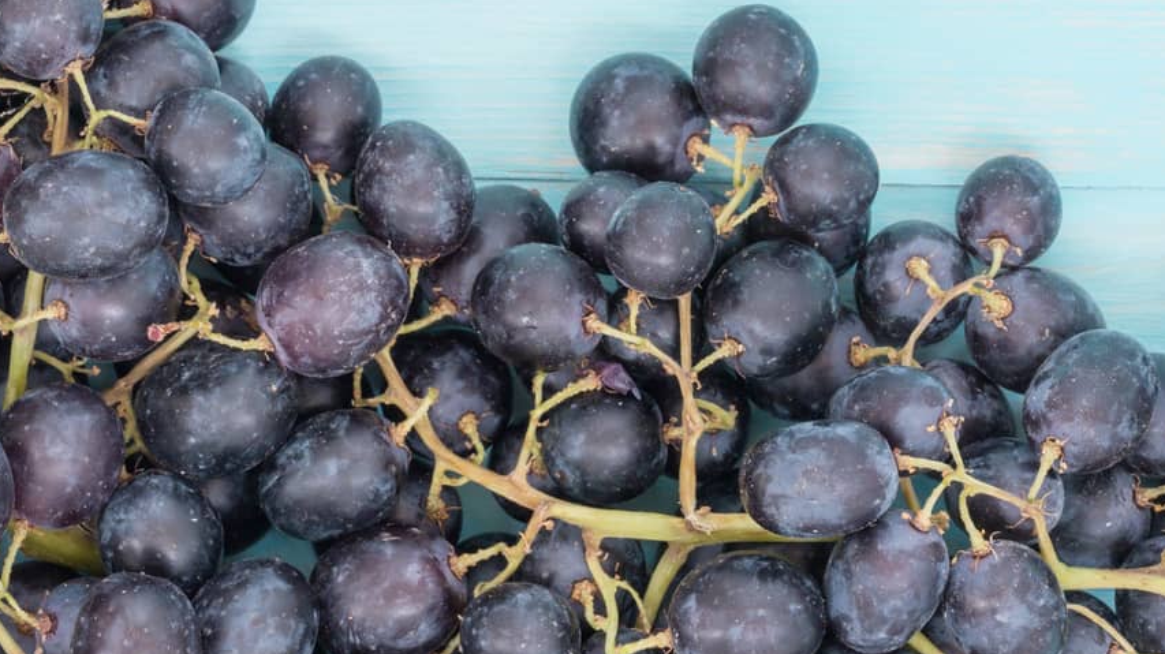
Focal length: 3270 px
Q: Planning a pinch grasp on the single round grape at (86, 213): how wide is it (cm)? Round it.
A: About 2 cm
